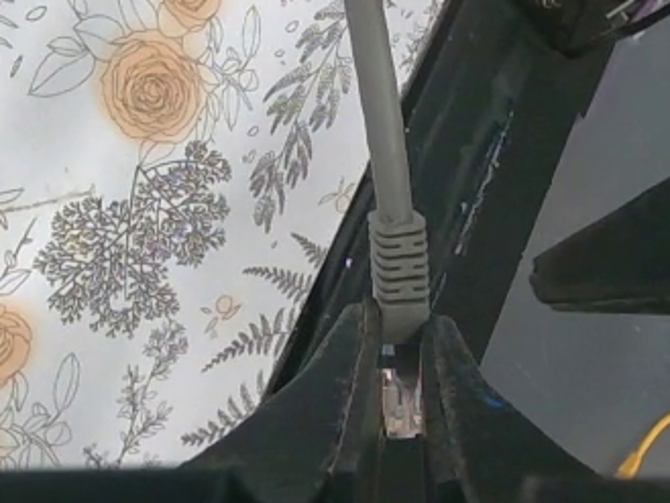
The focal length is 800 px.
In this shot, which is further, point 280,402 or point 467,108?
point 467,108

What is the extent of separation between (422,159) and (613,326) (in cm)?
22.5

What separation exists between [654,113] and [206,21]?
354 mm

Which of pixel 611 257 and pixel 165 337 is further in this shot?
pixel 165 337

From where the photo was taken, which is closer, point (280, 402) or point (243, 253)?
point (280, 402)

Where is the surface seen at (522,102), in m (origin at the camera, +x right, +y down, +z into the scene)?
(0.106, -0.084, 0.441)

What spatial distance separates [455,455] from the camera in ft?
0.268

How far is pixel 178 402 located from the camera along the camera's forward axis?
0.326 meters

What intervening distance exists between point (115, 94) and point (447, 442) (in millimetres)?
237

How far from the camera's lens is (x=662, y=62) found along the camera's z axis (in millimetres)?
537

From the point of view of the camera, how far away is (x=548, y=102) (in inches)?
17.99

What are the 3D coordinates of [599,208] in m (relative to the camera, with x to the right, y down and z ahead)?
(0.172, -0.028, 0.506)

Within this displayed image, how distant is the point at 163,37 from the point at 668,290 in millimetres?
221

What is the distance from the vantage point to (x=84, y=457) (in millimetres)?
304

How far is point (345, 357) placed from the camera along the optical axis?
115 mm

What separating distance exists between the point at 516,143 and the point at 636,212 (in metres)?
0.294

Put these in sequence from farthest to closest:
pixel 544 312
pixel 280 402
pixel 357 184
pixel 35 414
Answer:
pixel 544 312 → pixel 357 184 → pixel 35 414 → pixel 280 402

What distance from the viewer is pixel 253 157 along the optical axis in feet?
1.092

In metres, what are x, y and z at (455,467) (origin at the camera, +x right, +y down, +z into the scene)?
(0.012, 0.021, 0.078)

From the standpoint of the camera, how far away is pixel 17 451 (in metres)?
0.287

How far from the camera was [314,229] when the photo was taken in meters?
0.358

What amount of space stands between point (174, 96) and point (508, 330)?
0.810ft

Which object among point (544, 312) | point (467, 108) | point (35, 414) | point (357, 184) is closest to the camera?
point (35, 414)
